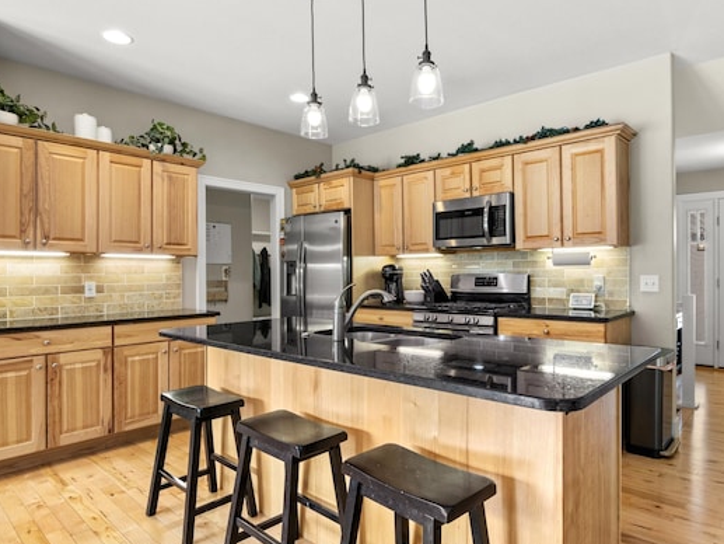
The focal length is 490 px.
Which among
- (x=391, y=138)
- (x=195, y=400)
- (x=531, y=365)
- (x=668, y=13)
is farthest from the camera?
(x=391, y=138)

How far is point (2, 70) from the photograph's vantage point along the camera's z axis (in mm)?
3641

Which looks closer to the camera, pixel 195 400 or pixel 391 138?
pixel 195 400

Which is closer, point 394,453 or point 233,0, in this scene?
point 394,453

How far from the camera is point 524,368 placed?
1.55 m

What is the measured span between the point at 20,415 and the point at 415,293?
3.11 m

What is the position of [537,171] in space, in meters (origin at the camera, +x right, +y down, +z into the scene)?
(1.37, -0.78, 3.75)

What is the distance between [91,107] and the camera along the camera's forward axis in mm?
4040

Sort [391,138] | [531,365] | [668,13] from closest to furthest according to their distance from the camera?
[531,365]
[668,13]
[391,138]

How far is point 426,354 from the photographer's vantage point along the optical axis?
6.04 ft

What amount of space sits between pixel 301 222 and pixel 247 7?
7.81 feet

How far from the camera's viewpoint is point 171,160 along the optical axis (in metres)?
4.13

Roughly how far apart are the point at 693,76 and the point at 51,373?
5.02 meters

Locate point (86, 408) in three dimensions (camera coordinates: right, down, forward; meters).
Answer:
(-1.85, 0.93, 3.43)

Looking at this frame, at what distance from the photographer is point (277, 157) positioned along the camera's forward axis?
5324mm

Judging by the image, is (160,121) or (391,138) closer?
(160,121)

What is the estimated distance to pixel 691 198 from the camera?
19.5 feet

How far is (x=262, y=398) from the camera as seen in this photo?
2.48 metres

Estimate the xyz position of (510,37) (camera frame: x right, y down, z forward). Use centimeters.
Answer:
(99, -155, 320)

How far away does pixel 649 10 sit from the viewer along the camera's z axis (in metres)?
2.84

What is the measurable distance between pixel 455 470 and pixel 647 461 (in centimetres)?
233

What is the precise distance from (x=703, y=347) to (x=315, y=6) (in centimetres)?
608

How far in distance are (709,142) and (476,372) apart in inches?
163
